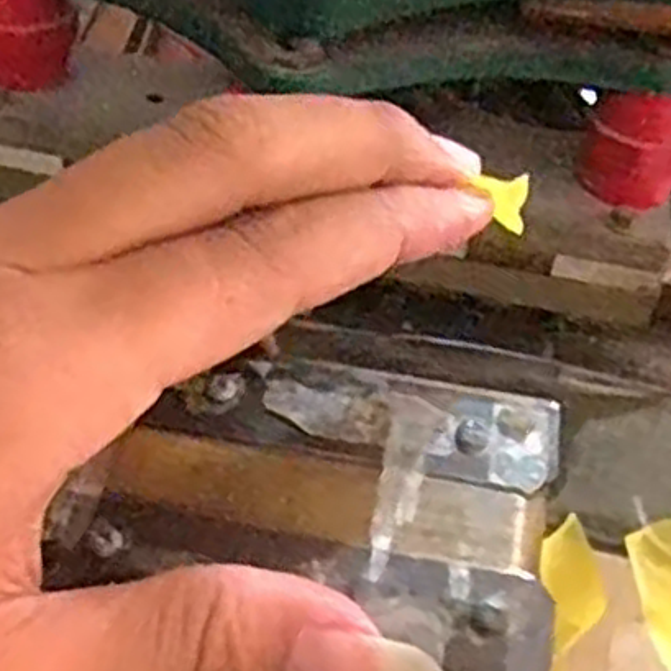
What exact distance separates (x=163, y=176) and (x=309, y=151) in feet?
0.082

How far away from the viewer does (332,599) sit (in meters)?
0.176

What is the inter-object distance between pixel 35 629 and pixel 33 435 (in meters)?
0.031

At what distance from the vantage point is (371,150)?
186 mm

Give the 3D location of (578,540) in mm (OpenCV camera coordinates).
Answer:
(80, 68, 363)

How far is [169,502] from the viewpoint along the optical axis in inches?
8.09

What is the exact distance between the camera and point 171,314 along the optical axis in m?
0.160

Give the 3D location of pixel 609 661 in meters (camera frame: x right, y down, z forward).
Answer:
(0.108, 0.129, 0.434)

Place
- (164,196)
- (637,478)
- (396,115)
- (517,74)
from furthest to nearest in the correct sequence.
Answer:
(637,478) > (517,74) > (396,115) > (164,196)

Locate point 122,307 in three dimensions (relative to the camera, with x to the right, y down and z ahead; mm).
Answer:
(-32, -4, 159)

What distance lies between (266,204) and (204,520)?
0.065 meters

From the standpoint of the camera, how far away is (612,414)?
0.381 meters

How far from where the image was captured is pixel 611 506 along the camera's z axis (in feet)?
1.214

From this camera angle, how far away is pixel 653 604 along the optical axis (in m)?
0.361

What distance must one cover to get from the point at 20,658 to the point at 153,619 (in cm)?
2.1

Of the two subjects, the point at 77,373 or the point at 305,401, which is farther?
the point at 305,401

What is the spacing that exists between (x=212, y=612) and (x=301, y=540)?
0.037m

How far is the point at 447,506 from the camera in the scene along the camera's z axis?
0.209 meters

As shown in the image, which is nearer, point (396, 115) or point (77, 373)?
point (77, 373)

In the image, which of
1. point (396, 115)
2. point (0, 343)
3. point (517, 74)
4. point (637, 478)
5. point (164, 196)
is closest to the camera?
point (0, 343)

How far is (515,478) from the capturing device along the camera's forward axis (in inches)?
8.42

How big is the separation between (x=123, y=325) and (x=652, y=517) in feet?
0.849

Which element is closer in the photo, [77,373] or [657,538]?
[77,373]
